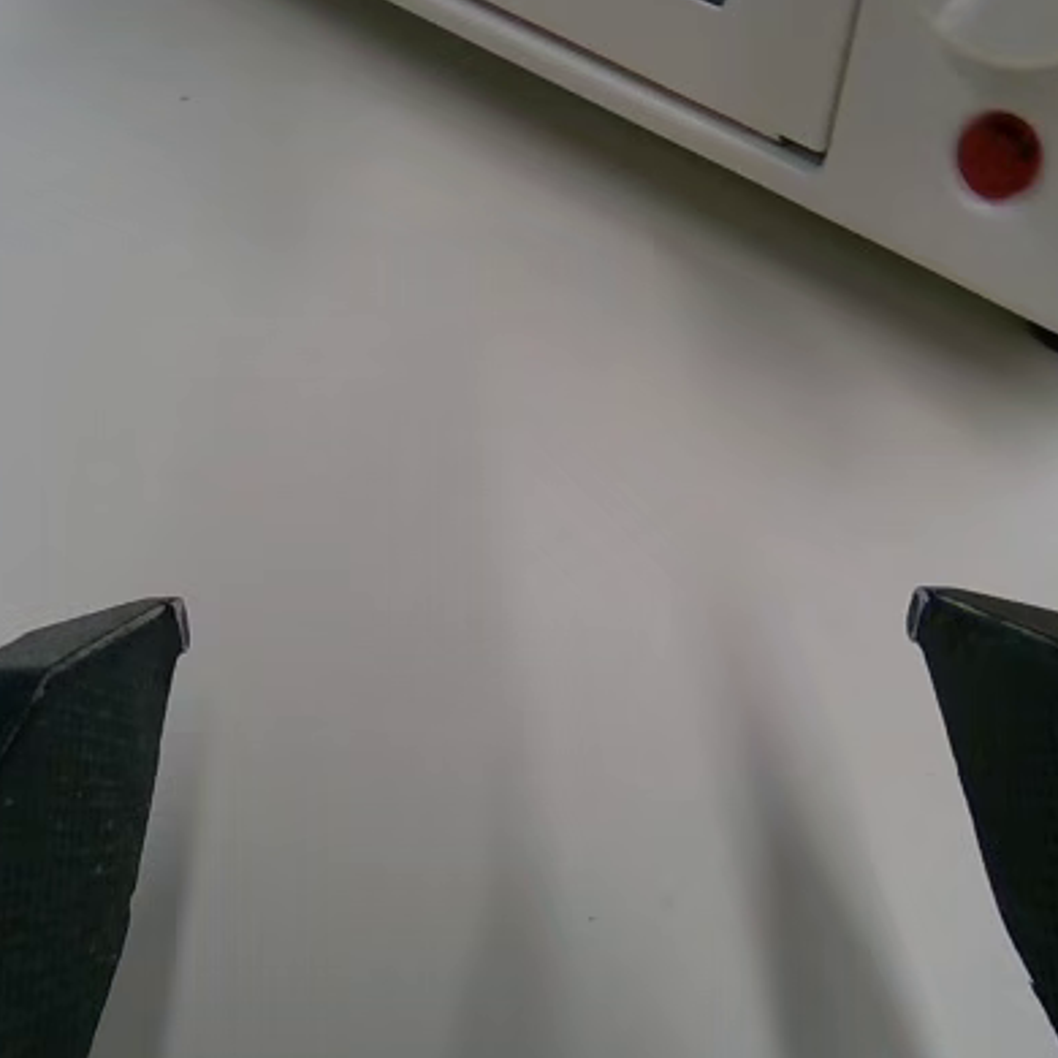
The distance from the camera to the red button is seven inches.
